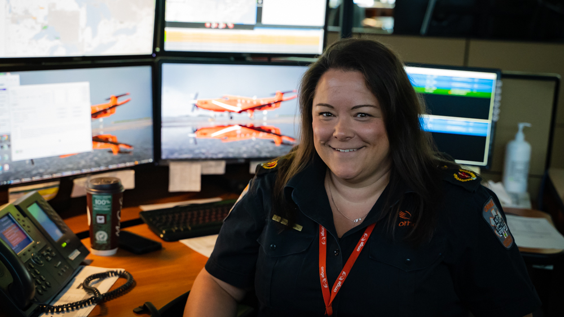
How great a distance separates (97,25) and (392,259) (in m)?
1.07

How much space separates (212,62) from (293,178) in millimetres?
628

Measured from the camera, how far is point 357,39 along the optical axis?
42.6 inches

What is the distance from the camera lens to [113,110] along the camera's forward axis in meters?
1.42

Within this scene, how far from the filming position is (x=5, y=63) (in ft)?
4.08

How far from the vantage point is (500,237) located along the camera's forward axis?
3.26 feet

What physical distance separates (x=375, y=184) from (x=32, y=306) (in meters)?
0.78

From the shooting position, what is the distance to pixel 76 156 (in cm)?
137

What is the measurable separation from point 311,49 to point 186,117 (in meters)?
0.53

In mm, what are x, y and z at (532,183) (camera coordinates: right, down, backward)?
(1015, 103, -1880)

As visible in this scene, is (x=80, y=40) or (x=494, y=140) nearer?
(x=80, y=40)

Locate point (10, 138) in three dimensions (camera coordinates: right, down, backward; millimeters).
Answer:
(-727, -53, -1239)

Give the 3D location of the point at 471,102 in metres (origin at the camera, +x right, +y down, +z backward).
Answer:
(0.68, -0.20, -1.66)

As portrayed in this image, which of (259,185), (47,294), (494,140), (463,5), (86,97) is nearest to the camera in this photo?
(47,294)

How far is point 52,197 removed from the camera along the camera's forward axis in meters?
1.42

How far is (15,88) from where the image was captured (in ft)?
4.02

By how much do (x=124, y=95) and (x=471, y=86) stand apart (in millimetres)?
1185

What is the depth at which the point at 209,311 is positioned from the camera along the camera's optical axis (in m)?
1.04

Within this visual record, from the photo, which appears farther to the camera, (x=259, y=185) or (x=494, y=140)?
(x=494, y=140)

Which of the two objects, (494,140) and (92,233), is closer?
(92,233)

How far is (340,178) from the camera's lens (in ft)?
3.67

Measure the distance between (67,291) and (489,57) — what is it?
180 cm

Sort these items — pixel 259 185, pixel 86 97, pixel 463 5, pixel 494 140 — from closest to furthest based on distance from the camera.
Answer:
pixel 259 185 → pixel 86 97 → pixel 494 140 → pixel 463 5
